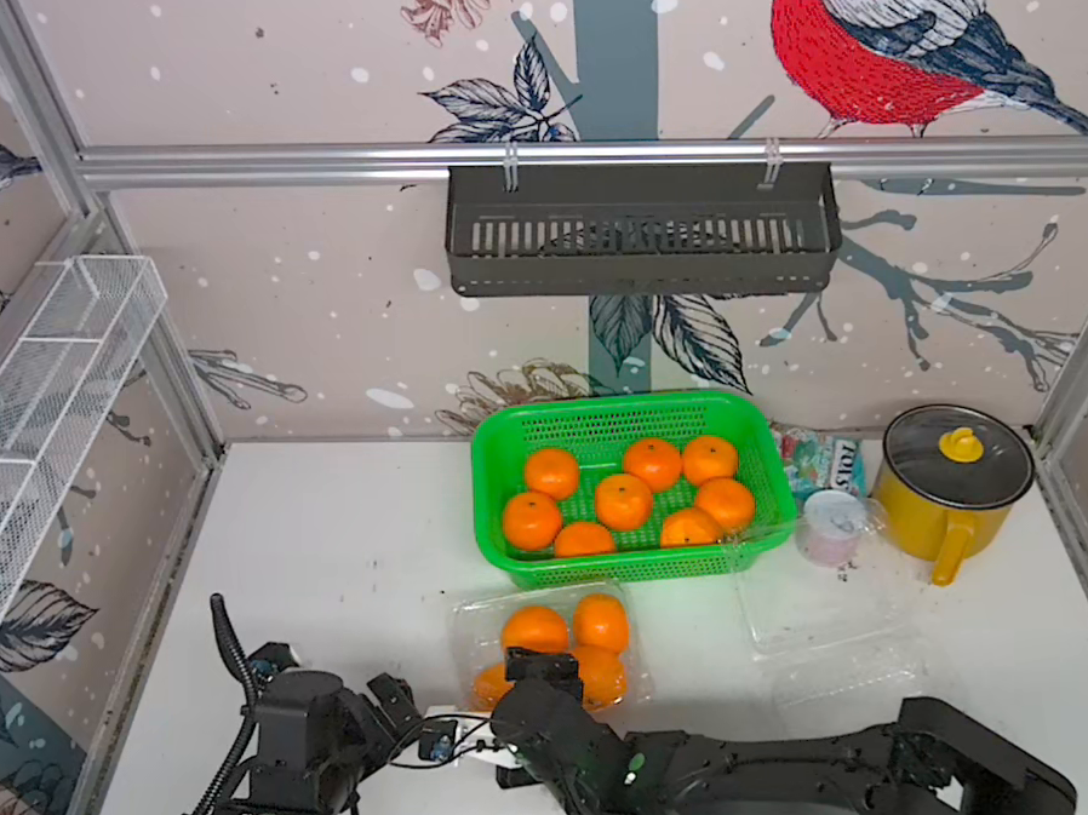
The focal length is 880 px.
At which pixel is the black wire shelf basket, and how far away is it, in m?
(522, 230), 1.078 m
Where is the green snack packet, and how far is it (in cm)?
(820, 459), 116.0 cm
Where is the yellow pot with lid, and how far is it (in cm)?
(950, 475), 102.4 cm
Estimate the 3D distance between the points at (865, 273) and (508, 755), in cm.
75.1
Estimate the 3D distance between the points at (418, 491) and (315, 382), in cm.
20.4
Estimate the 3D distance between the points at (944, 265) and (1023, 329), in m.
0.160
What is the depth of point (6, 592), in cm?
69.3
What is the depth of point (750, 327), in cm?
115.2
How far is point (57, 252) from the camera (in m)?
0.919
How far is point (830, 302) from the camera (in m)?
1.114
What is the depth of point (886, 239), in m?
1.040
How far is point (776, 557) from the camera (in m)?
1.075
